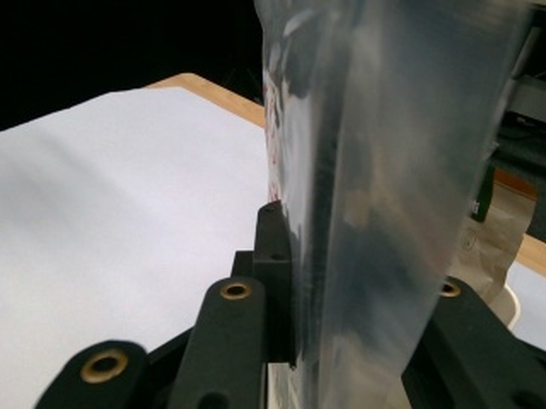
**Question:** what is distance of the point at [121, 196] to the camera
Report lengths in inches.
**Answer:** I'd say 18.8 in.

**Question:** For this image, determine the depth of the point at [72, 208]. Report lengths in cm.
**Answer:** Looks like 46.1 cm.

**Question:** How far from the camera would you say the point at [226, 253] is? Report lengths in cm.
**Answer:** Estimated at 41.0 cm.

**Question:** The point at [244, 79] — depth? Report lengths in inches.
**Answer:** It's 67.9 in away.

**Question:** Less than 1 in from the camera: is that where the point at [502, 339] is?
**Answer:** no

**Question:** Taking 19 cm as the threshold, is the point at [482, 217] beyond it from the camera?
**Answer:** yes

